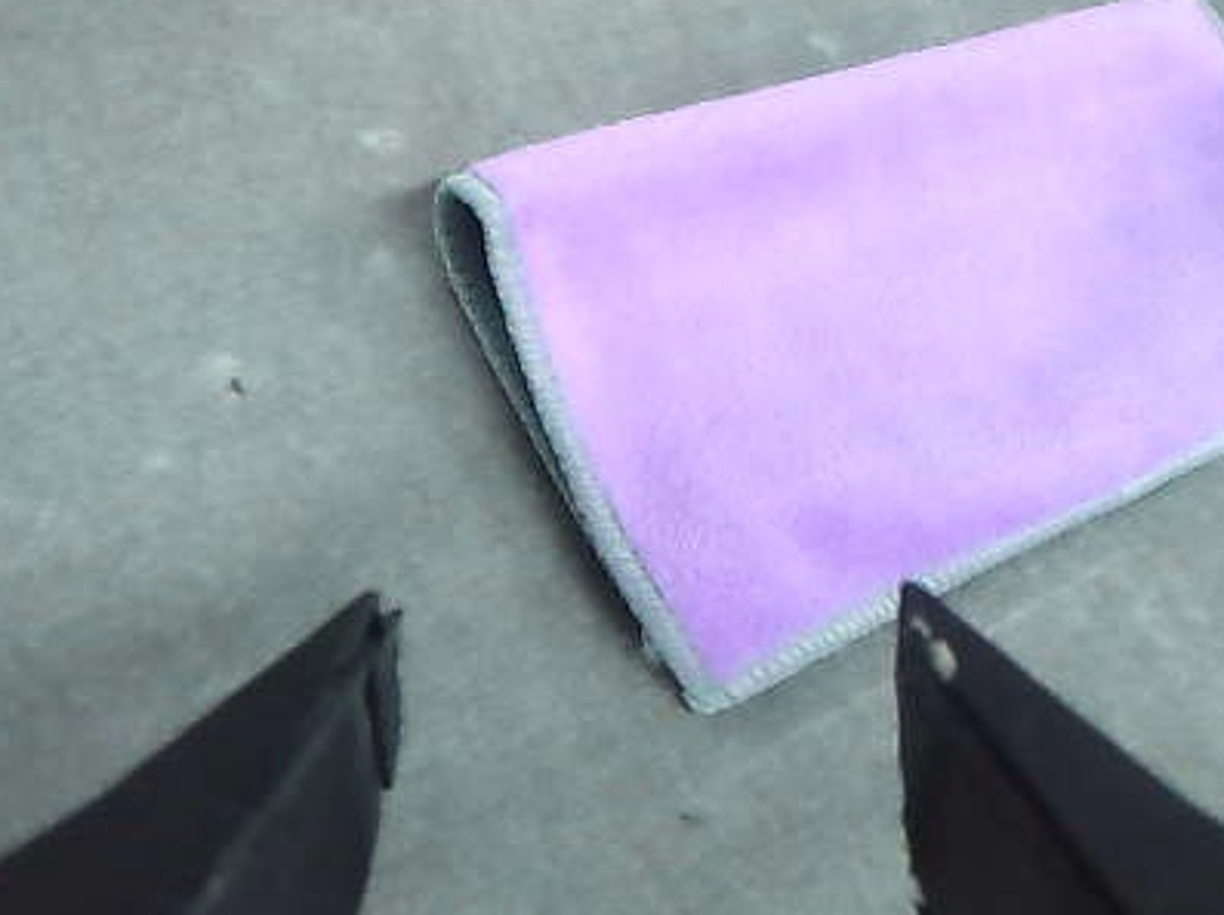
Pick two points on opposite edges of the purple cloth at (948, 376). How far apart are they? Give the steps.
Actual size ≈ 12.2 cm
Endpoints: (807, 82), (1029, 543)
Size in pixels = √((1029 - 807)² + (543 - 82)²) = 512 px
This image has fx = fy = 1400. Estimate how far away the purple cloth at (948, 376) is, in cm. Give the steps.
Distance = focal length · actual size / size in pixels = 1400 · 12.2 / 512 = 33.4 cm
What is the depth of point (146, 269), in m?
0.291
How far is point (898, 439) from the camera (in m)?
0.316
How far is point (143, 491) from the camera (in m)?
0.268
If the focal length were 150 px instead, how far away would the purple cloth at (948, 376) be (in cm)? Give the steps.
Distance = focal length · actual size / size in pixels = 150 · 12.2 / 512 = 3.6 cm
